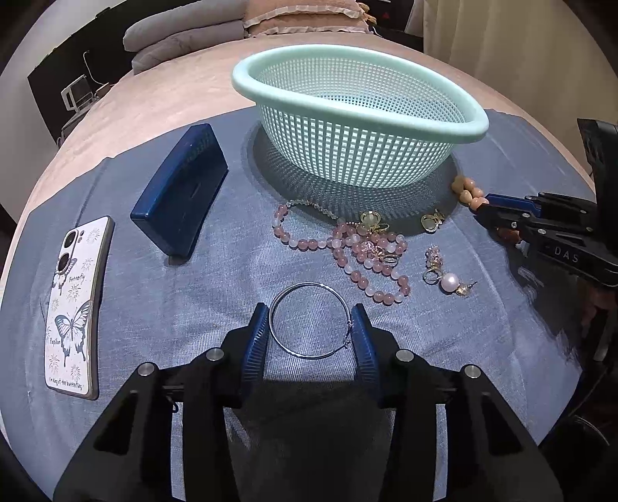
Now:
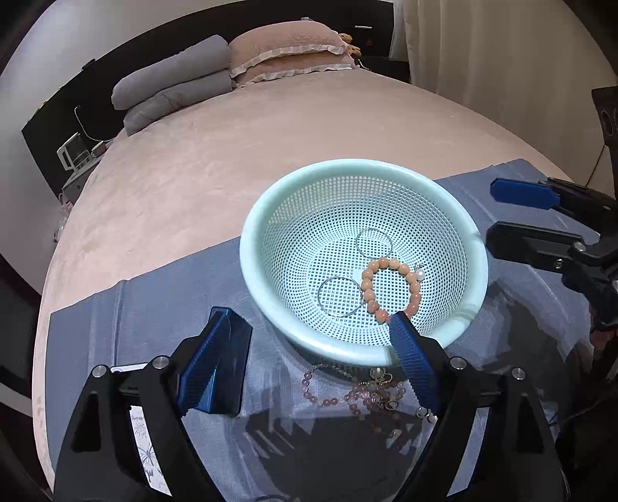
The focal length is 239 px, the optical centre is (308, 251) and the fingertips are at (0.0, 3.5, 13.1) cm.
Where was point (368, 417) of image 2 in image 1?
[357, 270]
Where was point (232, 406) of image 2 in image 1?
[182, 245]
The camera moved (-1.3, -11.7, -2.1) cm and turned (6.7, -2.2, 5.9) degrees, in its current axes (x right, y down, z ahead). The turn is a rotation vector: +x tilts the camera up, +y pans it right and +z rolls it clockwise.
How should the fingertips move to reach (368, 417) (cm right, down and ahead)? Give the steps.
Match in image 1: (357, 270)
Lens distortion: too large to triangulate
Depth ≈ 16.3 cm
Right of the camera ≈ 5.1 cm
Down from the camera ≈ 14.1 cm
Offset = (right, down, depth) - fingertips = (5.1, 14.1, 16.3) - (0.0, 3.5, 13.1) = (5.1, 10.6, 3.2) cm
Would the fingertips close on that exact spot? no
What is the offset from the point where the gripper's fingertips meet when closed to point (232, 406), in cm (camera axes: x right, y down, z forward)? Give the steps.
Match in image 1: (182, 245)
Lens distortion: too large to triangulate
Depth ≈ 16.8 cm
Right of the camera ≈ -6.6 cm
Down from the camera ≈ 13.5 cm
Offset = (right, down, depth) - fingertips = (-6.6, 13.5, 16.8) - (0.0, 3.5, 13.1) = (-6.6, 10.0, 3.7) cm
Would the fingertips close on that exact spot? no
